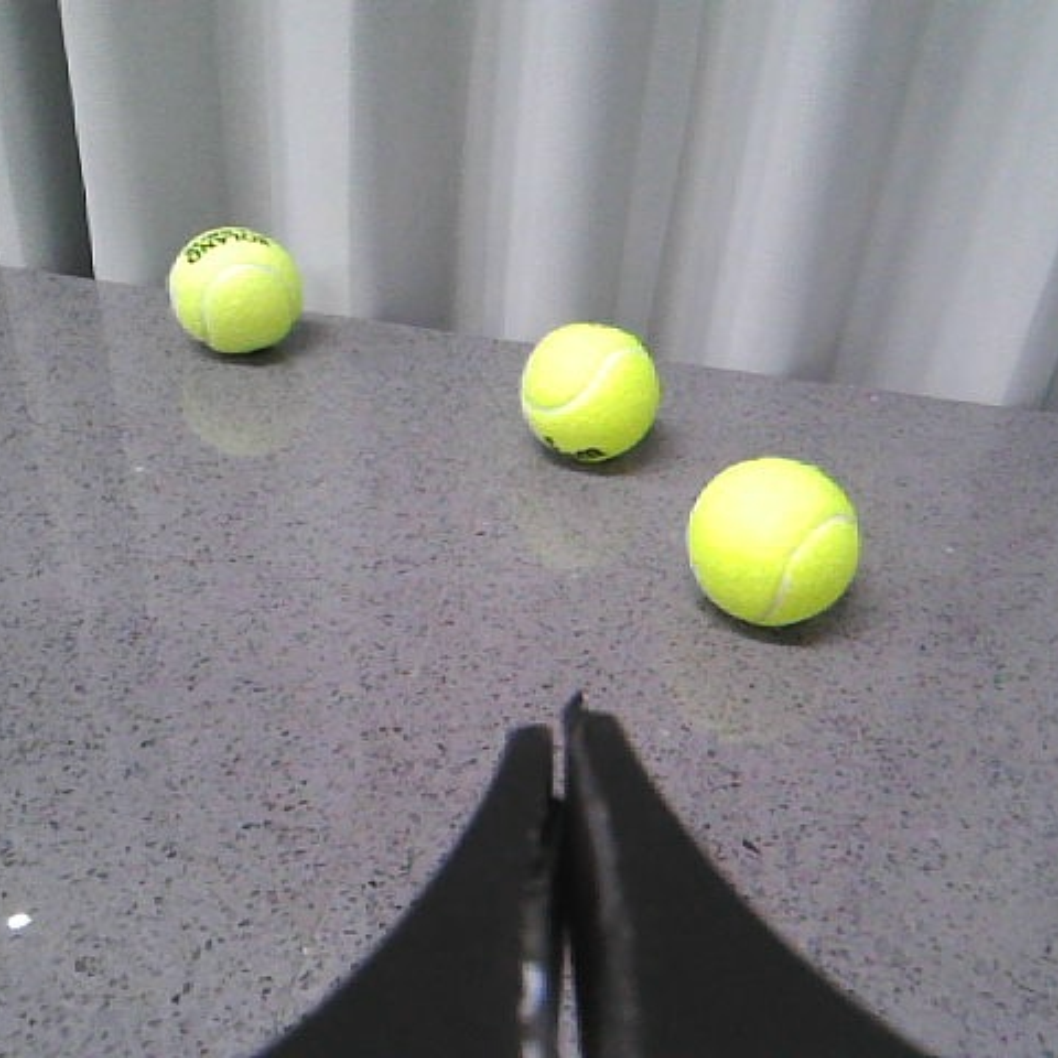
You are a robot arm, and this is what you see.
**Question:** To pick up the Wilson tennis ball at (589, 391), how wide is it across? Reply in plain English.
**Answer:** The Wilson tennis ball at (589, 391) is approximately 6.7 centimeters in width.

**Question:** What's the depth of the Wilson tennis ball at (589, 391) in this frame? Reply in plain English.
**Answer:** From the viewpoint of this photo, the Wilson tennis ball at (589, 391) is 50.3 centimeters away.

